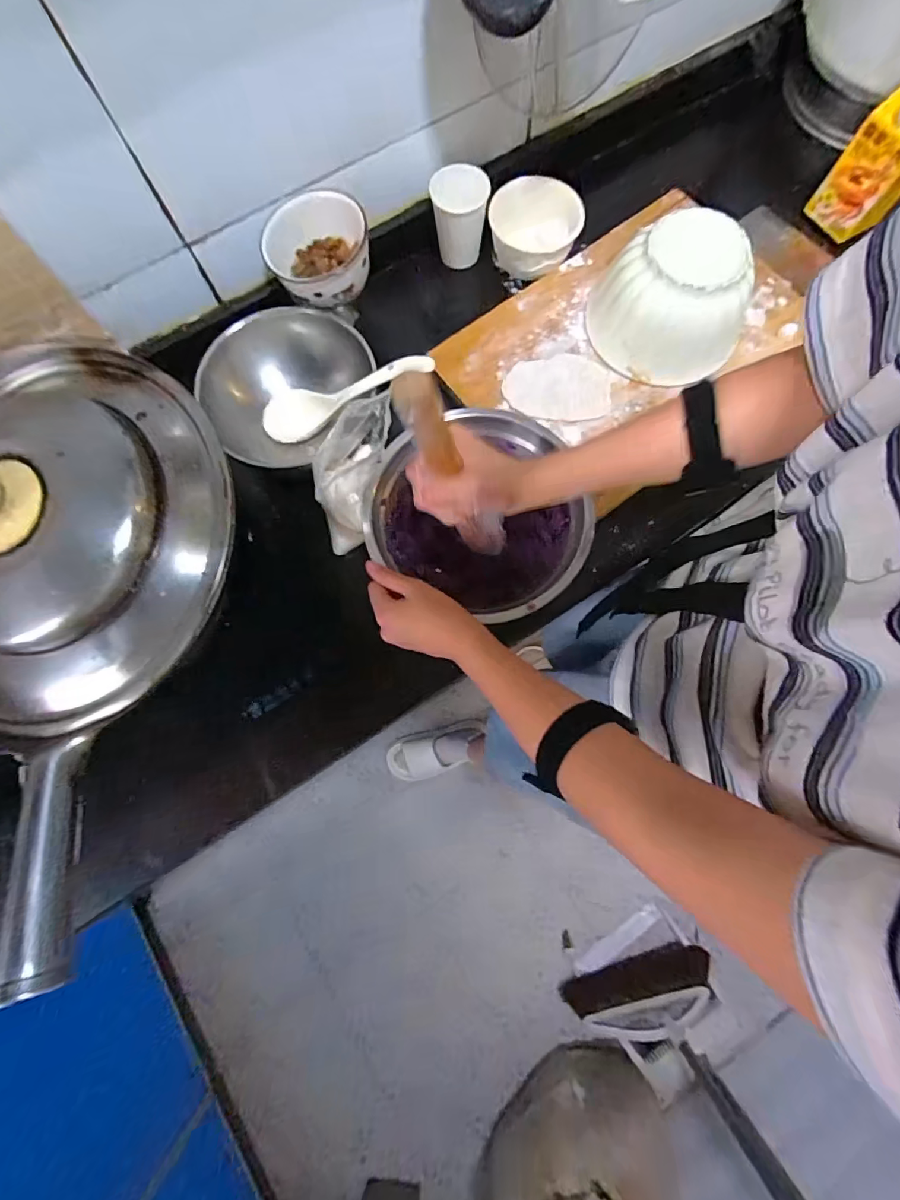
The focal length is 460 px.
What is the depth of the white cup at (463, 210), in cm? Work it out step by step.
Edge pixels: (460, 163), (460, 270)
Real size ≈ 13.9 cm
Apparent size = 270 - 163 = 107 px
Distance = focal length · real size / apparent size = 460 · 13.9 / 107 = 59.8 cm
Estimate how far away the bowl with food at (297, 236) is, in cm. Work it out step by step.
Edge pixels: (317, 189), (317, 308)
Real size ≈ 13.4 cm
Apparent size = 308 - 189 = 119 px
Distance = focal length · real size / apparent size = 460 · 13.4 / 119 = 51.8 cm
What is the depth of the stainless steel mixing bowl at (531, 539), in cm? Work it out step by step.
Edge pixels: (364, 516), (595, 516)
Real size ≈ 25.3 cm
Apparent size = 595 - 364 = 231 px
Distance = focal length · real size / apparent size = 460 · 25.3 / 231 = 50.4 cm
